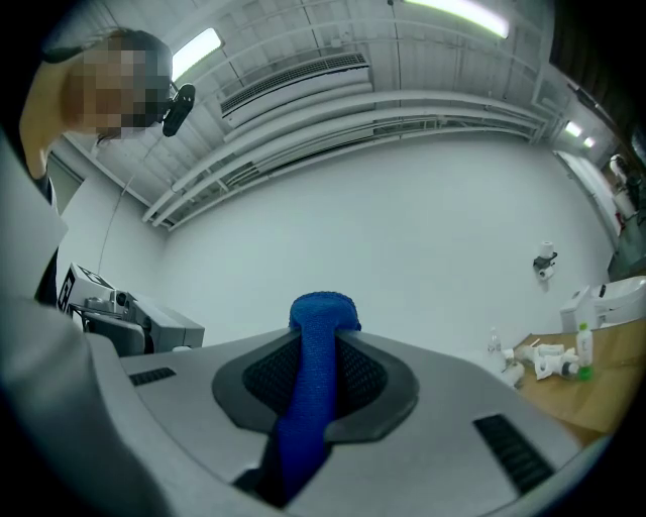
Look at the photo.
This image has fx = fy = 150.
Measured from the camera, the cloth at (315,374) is 8.2 cm away.
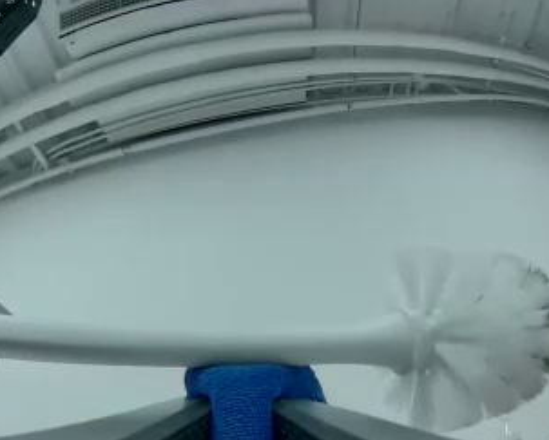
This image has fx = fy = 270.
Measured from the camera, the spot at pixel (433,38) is 143.8 cm away.
